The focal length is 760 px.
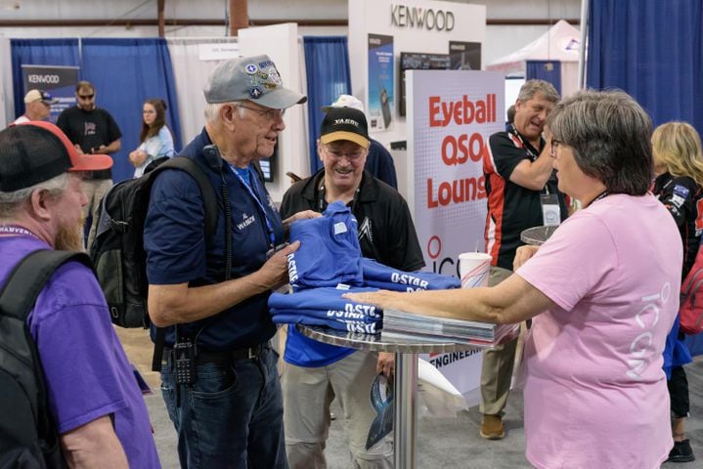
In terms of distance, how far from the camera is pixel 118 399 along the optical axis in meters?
1.18

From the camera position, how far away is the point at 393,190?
2568 mm

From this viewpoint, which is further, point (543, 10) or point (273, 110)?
point (543, 10)

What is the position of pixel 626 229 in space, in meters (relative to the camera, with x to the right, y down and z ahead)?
(0.54, -0.01, 1.48)

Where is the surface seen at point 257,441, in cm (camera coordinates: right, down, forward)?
(-25, 55, 202)

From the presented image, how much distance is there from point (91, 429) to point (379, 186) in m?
1.56

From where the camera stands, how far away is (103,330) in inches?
46.8

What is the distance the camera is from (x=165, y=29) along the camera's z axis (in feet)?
46.9

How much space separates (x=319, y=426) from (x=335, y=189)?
2.57ft

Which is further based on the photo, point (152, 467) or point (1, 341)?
point (152, 467)

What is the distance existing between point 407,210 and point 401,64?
4.56 m

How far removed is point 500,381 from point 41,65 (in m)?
6.67

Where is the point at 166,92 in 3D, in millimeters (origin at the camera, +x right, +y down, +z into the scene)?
(-2239, -1724, 9172)

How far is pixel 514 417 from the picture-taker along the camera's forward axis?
374cm

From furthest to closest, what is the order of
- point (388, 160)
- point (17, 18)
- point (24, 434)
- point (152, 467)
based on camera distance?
point (17, 18) > point (388, 160) > point (152, 467) > point (24, 434)

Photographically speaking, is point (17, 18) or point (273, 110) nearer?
point (273, 110)

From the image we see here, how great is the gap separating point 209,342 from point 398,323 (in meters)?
0.50

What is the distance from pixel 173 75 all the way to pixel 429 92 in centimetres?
649

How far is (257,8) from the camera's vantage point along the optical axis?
14.4m

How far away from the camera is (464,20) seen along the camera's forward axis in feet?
24.4

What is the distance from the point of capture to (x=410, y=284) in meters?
1.86

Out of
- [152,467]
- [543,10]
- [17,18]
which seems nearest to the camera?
[152,467]

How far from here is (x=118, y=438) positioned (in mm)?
1227
